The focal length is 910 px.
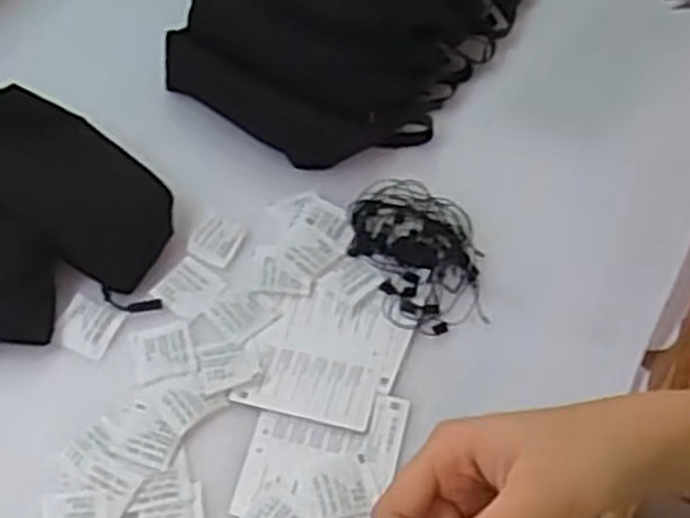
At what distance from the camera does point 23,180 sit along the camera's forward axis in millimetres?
643

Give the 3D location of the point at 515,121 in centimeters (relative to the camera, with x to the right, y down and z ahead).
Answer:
(13.3, -10.8, 73.4)

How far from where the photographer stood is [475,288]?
2.078 ft

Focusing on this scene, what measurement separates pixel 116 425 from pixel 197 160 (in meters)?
0.216

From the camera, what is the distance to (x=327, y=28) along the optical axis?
695 millimetres

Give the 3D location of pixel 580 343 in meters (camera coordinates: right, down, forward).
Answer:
(0.156, 0.057, 0.627)

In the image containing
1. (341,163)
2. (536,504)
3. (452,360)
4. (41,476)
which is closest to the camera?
(536,504)

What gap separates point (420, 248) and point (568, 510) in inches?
12.28

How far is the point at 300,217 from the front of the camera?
2.169ft

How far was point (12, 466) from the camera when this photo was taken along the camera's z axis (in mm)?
552

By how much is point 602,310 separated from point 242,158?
279 millimetres

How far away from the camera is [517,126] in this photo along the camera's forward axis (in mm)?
732

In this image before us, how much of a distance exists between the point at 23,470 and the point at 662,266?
17.81 inches

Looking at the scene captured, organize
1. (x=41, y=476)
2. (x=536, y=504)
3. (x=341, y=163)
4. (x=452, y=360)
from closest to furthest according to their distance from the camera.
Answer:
(x=536, y=504), (x=41, y=476), (x=452, y=360), (x=341, y=163)

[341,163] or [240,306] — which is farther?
[341,163]

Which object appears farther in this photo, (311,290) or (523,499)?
(311,290)

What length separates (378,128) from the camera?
0.700 m

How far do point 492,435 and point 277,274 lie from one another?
0.285m

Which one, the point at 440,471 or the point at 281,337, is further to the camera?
the point at 281,337

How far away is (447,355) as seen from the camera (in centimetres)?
60.9

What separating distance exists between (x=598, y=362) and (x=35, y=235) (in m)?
0.397

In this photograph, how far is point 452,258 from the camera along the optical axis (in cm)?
64.6

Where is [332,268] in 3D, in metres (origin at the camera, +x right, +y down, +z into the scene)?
(-0.010, 0.007, 0.640)
